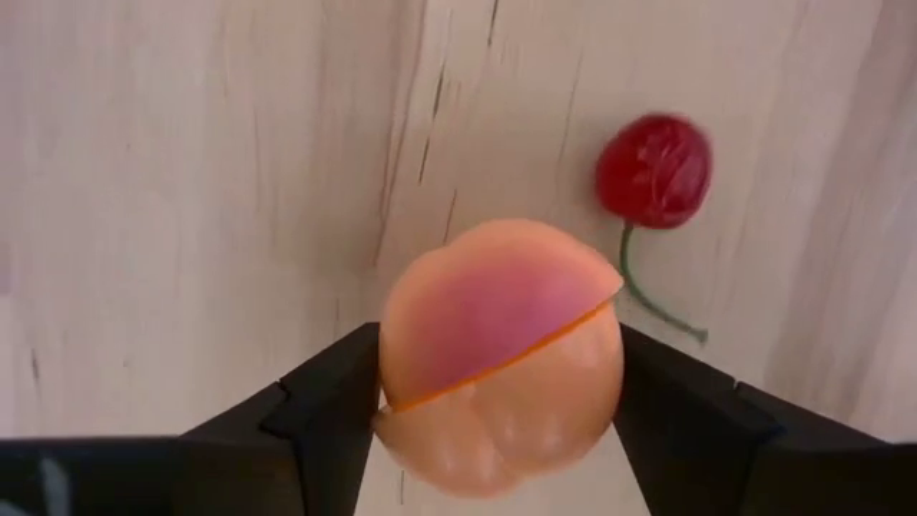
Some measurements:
1. In image coordinates where y increases downward, which object has the smaller y value: the tiny red cherry seen at 651,169 or the red-peach round fruit seen at 502,344?
the tiny red cherry
2. To slide the tiny red cherry seen at 651,169 away from the red-peach round fruit seen at 502,344, which way do I push it, left or right, from the camera's view?
right
3. If the box drawn around the tiny red cherry seen at 651,169 is expanded until it covers the red-peach round fruit seen at 502,344 too, which vertical edge of the box stays where it was, the left or right one?
right
